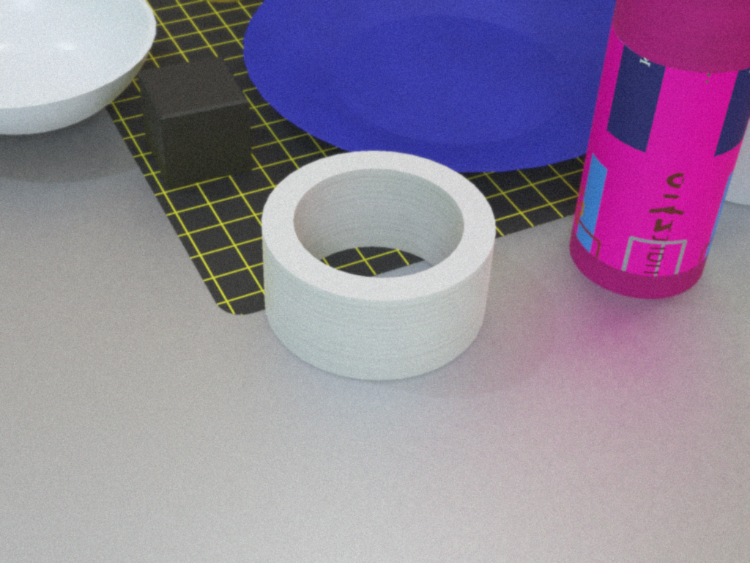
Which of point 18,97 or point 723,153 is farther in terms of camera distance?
point 18,97

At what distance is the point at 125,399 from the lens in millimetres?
500

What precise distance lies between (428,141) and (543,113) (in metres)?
0.073

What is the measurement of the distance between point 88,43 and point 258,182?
0.157m

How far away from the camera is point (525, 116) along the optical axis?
2.167ft

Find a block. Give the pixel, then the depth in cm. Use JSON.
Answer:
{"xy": [195, 121], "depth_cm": 58.5}

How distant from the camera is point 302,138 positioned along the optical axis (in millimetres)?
644

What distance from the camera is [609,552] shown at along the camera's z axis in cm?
45.1

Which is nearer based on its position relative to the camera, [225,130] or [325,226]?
[325,226]

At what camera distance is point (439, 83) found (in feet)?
2.239

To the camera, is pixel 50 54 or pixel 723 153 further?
pixel 50 54

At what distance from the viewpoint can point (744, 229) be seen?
0.599 m

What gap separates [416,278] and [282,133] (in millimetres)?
188

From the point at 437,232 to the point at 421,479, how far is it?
132mm

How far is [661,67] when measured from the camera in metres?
0.477

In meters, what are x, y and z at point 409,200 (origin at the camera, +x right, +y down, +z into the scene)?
(0.016, -0.038, 0.555)

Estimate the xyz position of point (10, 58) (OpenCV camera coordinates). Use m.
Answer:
(-0.213, -0.131, 0.685)

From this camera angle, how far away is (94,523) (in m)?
0.453
